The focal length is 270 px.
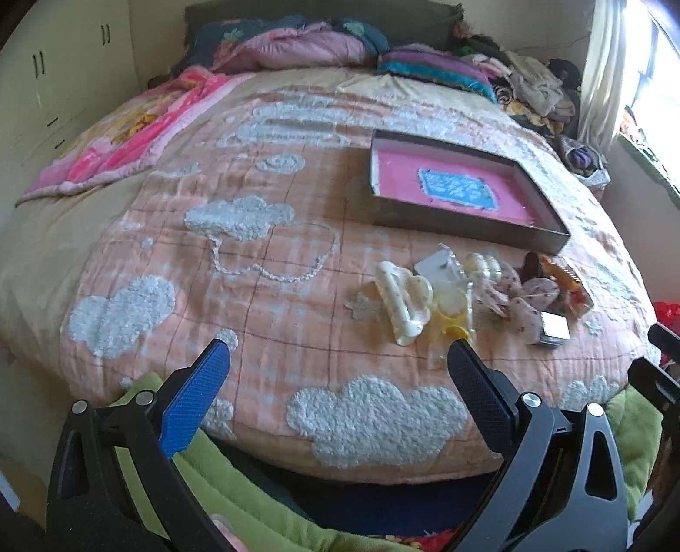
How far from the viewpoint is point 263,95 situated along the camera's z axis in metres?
0.63

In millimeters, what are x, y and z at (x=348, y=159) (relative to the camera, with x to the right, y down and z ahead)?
(15, -188, 405)

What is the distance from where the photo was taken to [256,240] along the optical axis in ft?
0.93

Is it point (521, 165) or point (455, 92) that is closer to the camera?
point (521, 165)

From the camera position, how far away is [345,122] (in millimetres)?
512

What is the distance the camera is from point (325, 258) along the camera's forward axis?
275mm

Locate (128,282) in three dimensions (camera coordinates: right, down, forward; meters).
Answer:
(-0.245, 0.010, 0.239)

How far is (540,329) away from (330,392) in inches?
8.07

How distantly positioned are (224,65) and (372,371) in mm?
1422

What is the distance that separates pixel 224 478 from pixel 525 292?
13.48 inches

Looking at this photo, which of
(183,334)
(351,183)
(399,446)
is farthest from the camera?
(351,183)

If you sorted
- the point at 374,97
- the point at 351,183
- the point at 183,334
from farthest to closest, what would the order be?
the point at 374,97 > the point at 351,183 > the point at 183,334

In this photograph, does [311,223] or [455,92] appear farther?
[455,92]

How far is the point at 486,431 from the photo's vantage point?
0.233ft

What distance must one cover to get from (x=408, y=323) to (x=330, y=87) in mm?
758

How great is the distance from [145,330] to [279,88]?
0.83 metres

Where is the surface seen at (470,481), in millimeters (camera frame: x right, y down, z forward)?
(153, 242, 216)

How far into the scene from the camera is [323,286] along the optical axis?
25.7 cm

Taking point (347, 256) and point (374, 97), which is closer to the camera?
point (347, 256)

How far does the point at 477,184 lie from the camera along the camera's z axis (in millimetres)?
388

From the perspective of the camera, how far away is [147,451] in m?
0.04

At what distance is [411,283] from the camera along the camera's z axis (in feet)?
0.78

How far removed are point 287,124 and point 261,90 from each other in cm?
44.2
